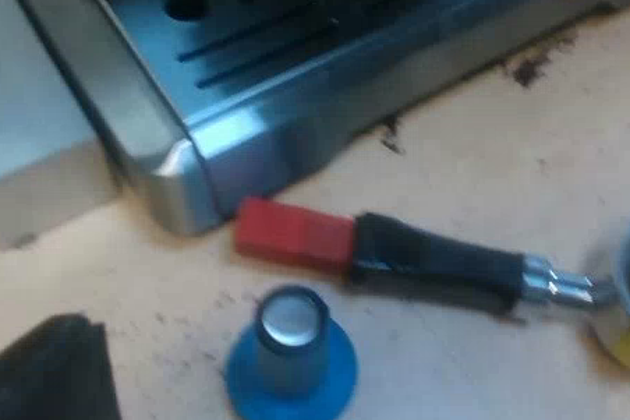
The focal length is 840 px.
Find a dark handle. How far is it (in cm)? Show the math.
Pixel: (393, 249)
Edges: (354, 244), (521, 279)
Size in pixels = √((521 − 354)² + (279 − 244)²) = 171 px
Physical size ≈ 6.9 cm
Distance from the camera = focal length × physical size / size in pixels = 840 × 6.9 / 171 = 33.9 cm
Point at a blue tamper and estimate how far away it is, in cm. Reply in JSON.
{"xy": [292, 374], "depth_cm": 29.0}
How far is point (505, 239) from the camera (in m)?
0.376
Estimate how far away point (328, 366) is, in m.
0.313
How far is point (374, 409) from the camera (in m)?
0.332
